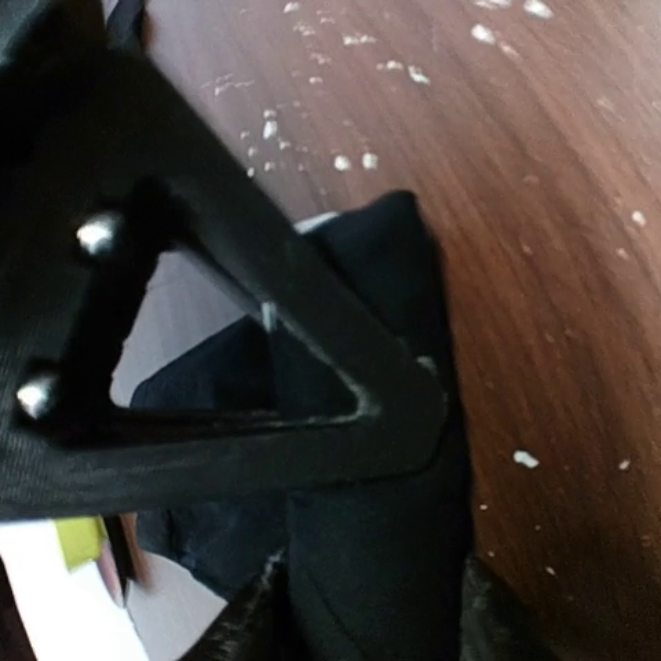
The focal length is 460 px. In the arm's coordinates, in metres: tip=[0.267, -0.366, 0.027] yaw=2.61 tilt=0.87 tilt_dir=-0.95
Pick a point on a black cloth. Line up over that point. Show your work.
Black cloth: at (376, 550)
Going straight down, the gripper lands at: (371, 585)
Gap right in the image ≈ 0.007 m
Gap up in the image ≈ 0.014 m
Image right, in the arm's axes = (cos(yaw), sin(yaw)) = (cos(2.61), sin(2.61)) = (-0.862, 0.507)
Image up, in the arm's axes = (-sin(yaw), cos(yaw)) = (-0.507, -0.862)
Move = gap right × image right + gap up × image up = 0.007 × (-0.862, 0.507) + 0.014 × (-0.507, -0.862) = (-0.013, -0.009) m
New position = tip + move = (0.267, -0.366) + (-0.013, -0.009) = (0.254, -0.375) m
Distance to move = √((-0.013)² + (-0.009)²) = 0.016 m
Lined up before the move (within 0.02 m)? 0.016 < 0.02, so yes
